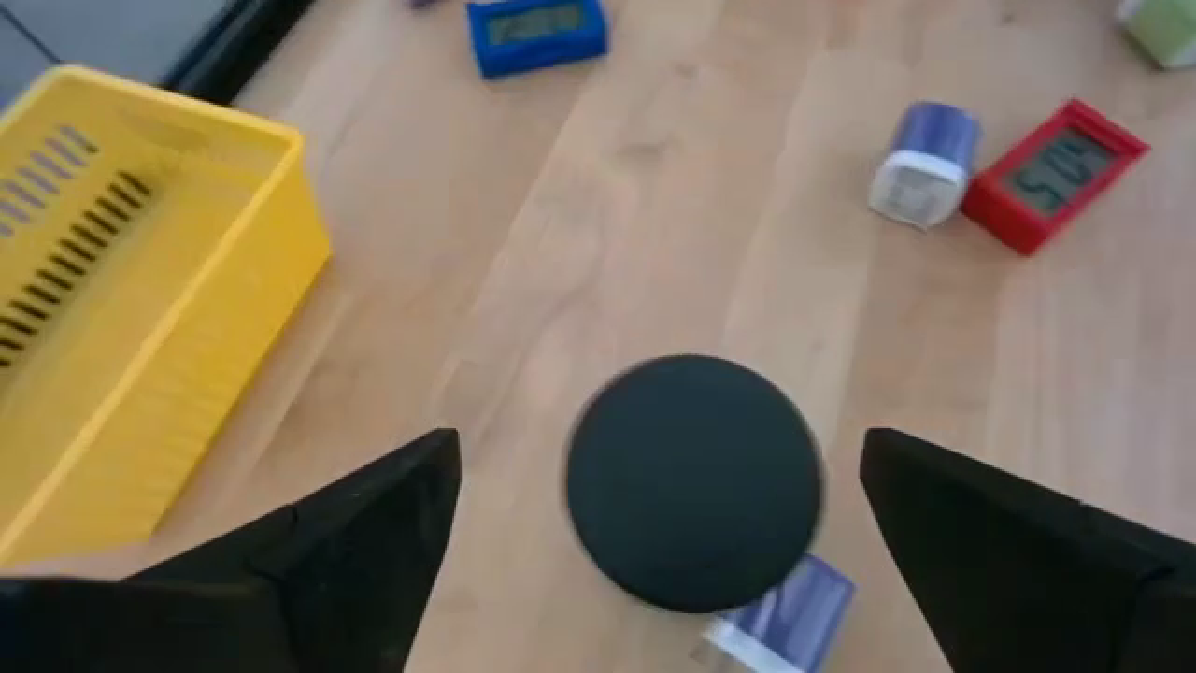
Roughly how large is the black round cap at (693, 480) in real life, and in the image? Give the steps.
Physical span: about 4.4 cm
Opposite edges: (693, 356), (693, 612)
Span in the image = 612 - 356 = 256 px
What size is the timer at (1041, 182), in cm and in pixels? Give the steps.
Physical span: about 6.3 cm
Opposite edges: (988, 229), (1112, 122)
Span in the image = sqrt((1112 - 988)^2 + (229 - 122)^2) = 164 px
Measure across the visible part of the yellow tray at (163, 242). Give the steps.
Physical span: about 14.4 cm
Opposite edges: (164, 92), (164, 509)
Span in the image = 509 - 92 = 417 px
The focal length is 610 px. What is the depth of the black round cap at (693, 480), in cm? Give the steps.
Depth = focal length * physical span / span in the image = 610 * 4.4 / 256 = 10.5 cm
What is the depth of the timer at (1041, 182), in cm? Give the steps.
Depth = focal length * physical span / span in the image = 610 * 6.3 / 164 = 23.4 cm
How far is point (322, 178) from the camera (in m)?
0.264
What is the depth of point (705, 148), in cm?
25.8
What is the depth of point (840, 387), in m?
0.212
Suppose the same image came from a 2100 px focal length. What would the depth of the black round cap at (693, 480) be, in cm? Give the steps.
Depth = focal length * physical span / span in the image = 2100 * 4.4 / 256 = 36.1 cm
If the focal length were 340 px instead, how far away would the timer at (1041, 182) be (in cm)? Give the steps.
Depth = focal length * physical span / span in the image = 340 * 6.3 / 164 = 13.1 cm
